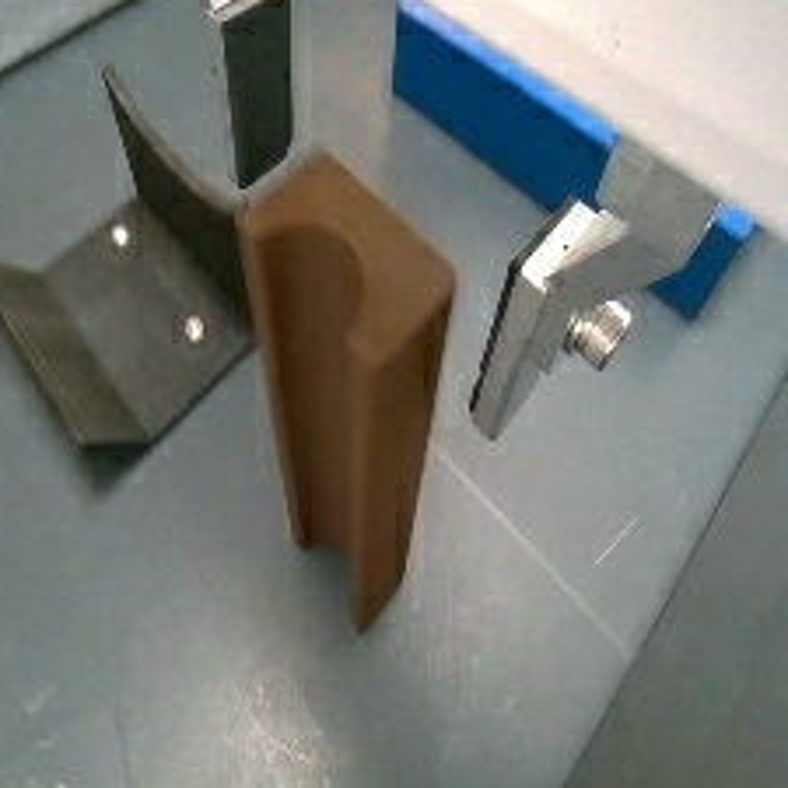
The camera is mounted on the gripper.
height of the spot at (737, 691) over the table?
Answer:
~3.5 centimeters
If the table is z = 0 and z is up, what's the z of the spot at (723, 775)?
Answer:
~3.9 centimeters
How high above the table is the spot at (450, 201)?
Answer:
~0.0 centimeters
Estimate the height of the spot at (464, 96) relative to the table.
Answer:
~2.7 centimeters
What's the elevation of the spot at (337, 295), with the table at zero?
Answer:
~13.2 centimeters
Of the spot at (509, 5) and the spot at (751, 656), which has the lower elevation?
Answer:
the spot at (751, 656)
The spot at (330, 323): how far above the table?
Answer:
~12.2 centimeters
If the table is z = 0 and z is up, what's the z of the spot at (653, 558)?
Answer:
~0.0 centimeters
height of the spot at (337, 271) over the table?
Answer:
~14.0 centimeters
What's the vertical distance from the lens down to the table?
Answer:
~24.2 centimeters
